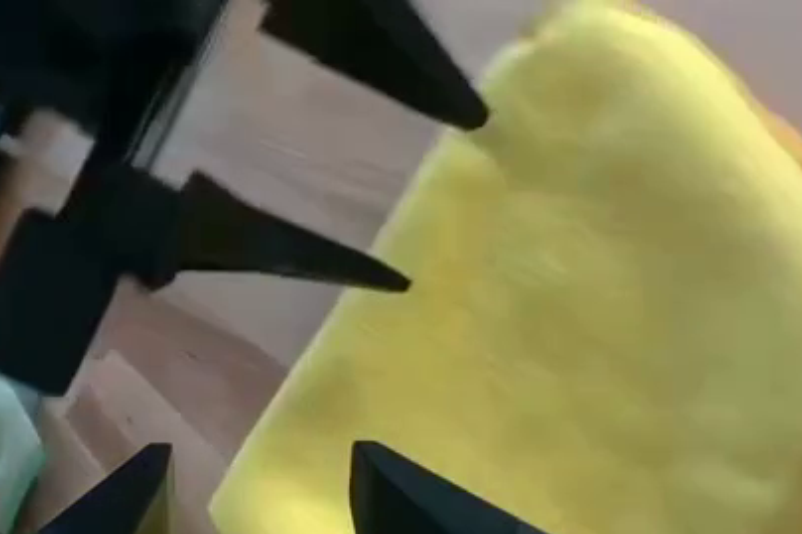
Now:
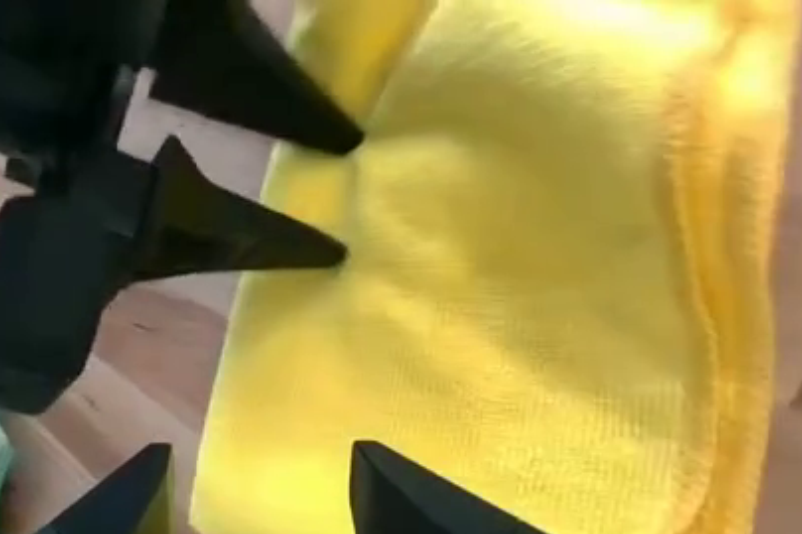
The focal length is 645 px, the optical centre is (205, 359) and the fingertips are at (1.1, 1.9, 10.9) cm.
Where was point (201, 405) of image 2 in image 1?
[241, 434]
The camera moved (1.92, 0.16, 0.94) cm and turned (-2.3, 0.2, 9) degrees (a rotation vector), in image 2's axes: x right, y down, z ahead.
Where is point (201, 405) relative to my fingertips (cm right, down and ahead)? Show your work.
In image 1: (241, 434)
Lens distortion: small
With the camera's turn undone = (241, 434) rotated by (2.3, -0.2, -9) degrees = (248, 402)
Shift in x = 248 - 201 = 47 px
Pixels from centre = 248 - 205 = 43 px
Depth = (focal length × move right - pixels from centre × move ahead) / shift = (645 × 1.92 - 43 × 0.94) / 47 = (1238.4 - 40.42) / 47 = 1197.98 / 47 = 25.5 cm
Right of the camera = (x - centre x) × depth / focal length = (201 - 205) × 25.5 / 645 = -0.2 cm
Down from the camera = (y - centre y) × depth / focal length = (405 - 359) × 25.5 / 645 = 1.8 cm
Offset = (right, down, depth) - fingertips = (-0.2, 1.8, 25.5) - (1.1, 1.9, 10.9) = (-1.3, -0.1, 14.6) cm
Between the fingers? no
